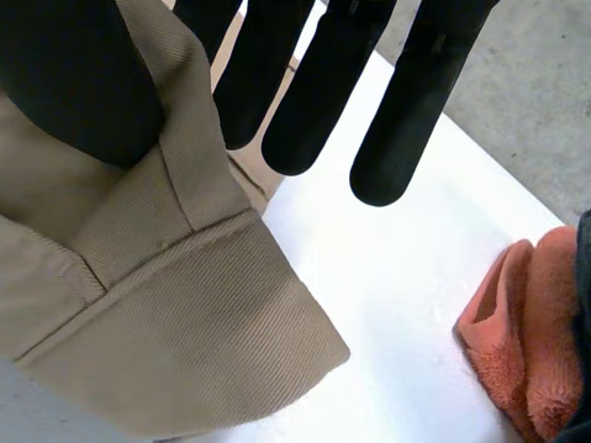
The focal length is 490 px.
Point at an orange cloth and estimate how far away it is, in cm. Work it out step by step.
Position in the image: (515, 333)
Endpoints: (463, 343), (573, 338)
Size in the image = √((573 − 463)² + (343 − 338)²) = 110 px
Physical size ≈ 5.7 cm
Depth = focal length × physical size / size in the image = 490 × 5.7 / 110 = 25.4 cm
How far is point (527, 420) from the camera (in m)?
0.25
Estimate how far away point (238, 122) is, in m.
0.14
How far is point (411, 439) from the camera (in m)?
0.21
